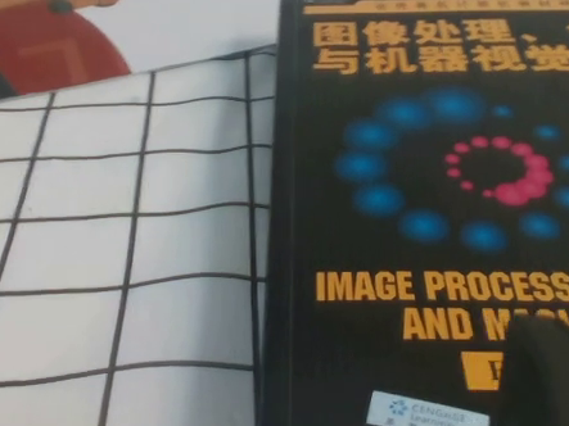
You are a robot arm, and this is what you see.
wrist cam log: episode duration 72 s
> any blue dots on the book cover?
Yes, there are blue dots.
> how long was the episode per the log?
The episode lasted 72 s.
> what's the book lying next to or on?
The book is on a white cloth-like surface with a dark grid pattern.
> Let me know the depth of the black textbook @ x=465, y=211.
approx. 275 millimeters
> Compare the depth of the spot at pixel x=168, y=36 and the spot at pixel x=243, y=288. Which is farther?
the spot at pixel x=168, y=36
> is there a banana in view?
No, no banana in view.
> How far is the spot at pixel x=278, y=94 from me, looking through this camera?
approx. 331 millimeters
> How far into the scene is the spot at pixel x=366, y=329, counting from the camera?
approx. 238 millimeters
